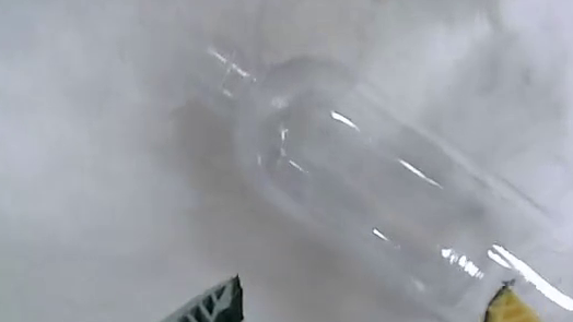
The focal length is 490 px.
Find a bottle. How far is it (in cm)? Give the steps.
Position in the image: (446, 234)
Opposite edges: (341, 249), (425, 132)
Size in the image = sqrt((425 - 341)^2 + (249 - 132)^2) = 144 px
Real size: about 4.7 cm
Distance from the camera = focal length * real size / size in the image = 490 * 4.7 / 144 = 16.0 cm
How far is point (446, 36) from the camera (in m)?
0.16
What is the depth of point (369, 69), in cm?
15.6
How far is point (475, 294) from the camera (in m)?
0.17
